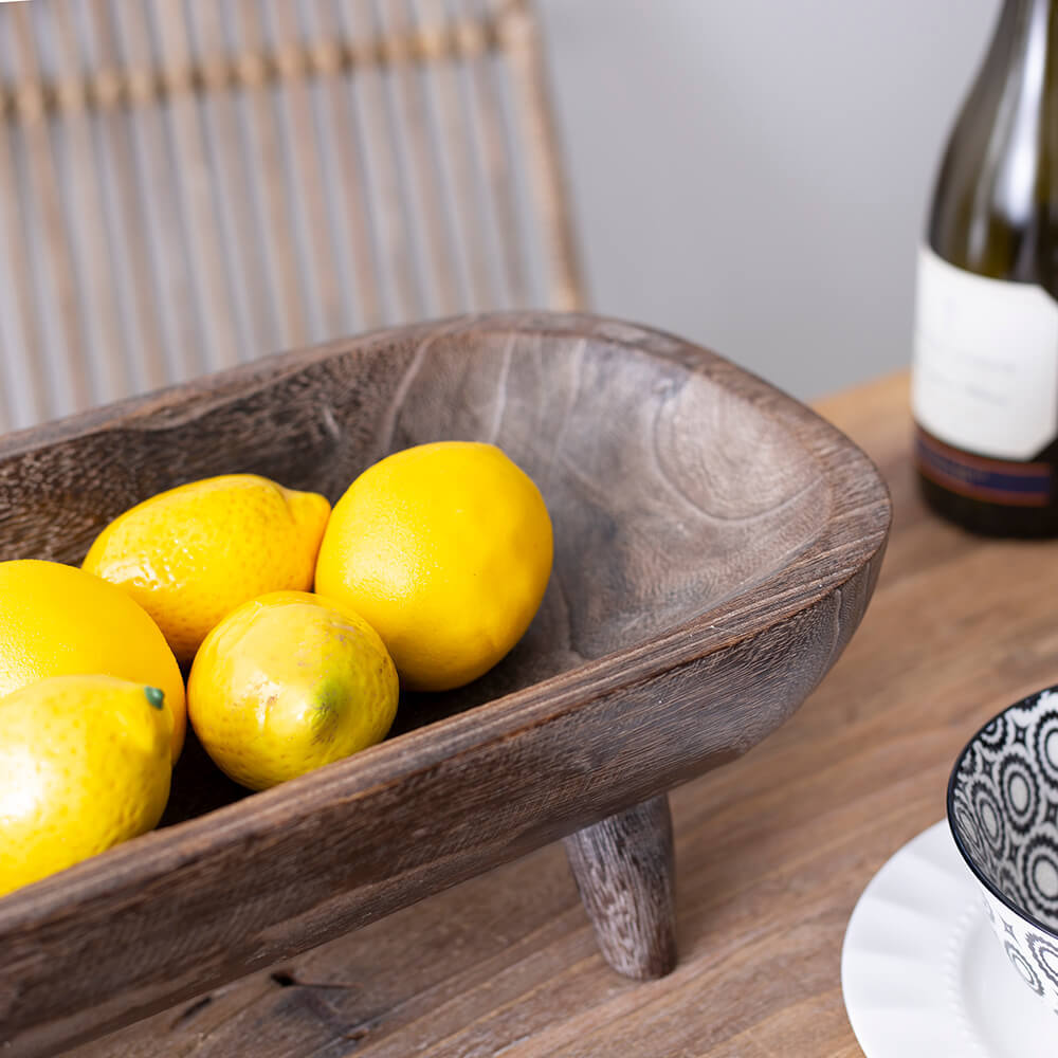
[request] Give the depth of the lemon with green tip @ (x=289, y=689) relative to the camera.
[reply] 512 mm
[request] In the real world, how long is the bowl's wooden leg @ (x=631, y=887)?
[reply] 48 mm
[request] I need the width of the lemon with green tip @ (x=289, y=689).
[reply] 55 mm
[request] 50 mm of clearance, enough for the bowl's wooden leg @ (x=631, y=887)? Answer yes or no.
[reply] Yes
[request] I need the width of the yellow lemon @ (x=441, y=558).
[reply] 67 mm
